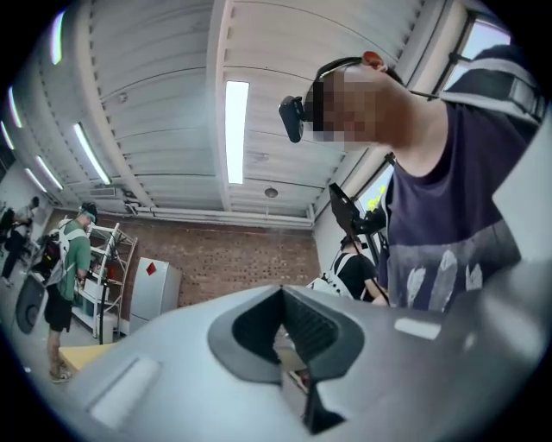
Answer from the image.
<question>How far is the point at <177, 233> from where the picture was taken?
A) 3.72 meters
B) 2.21 meters
C) 6.25 meters
D) 1.32 meters</question>
<answer>B</answer>
<question>Is it more than 1 meter from the camera to the point at <162, 233>?
A) No
B) Yes</question>
<answer>B</answer>
<question>Which one's further back, the point at <168, 231> or the point at <193, 150>?
A) the point at <193, 150>
B) the point at <168, 231></question>
<answer>B</answer>
<question>Does the point at <282, 256> appear closer to the camera than the point at <211, 262> in this picture?
A) Yes
B) No</question>
<answer>B</answer>
<question>The point at <212, 211> is how far from the camera?
A) 2.17 meters
B) 3.05 meters</question>
<answer>A</answer>
<question>Measure how far the point at <193, 150> and the point at <168, 231> are from each other.
A) 1.74 meters
B) 0.37 meters
C) 0.80 meters</question>
<answer>A</answer>
